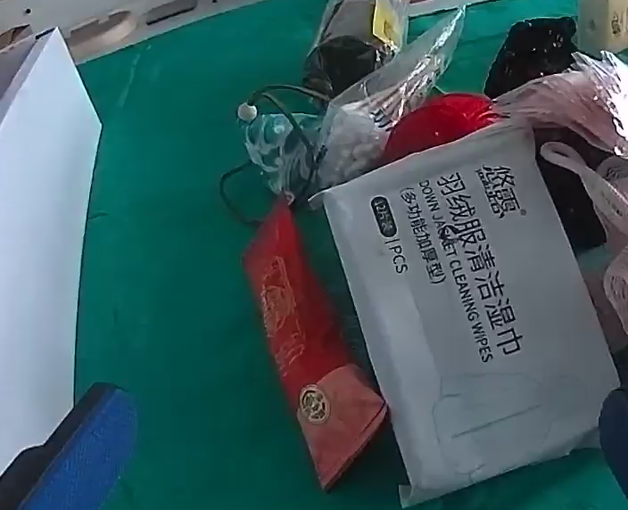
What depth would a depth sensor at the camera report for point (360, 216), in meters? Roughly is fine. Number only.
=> 0.19
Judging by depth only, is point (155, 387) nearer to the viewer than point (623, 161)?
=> no
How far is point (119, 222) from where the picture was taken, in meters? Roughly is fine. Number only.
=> 0.33
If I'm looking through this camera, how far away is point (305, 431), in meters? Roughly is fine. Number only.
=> 0.19
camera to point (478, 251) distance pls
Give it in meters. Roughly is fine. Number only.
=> 0.18
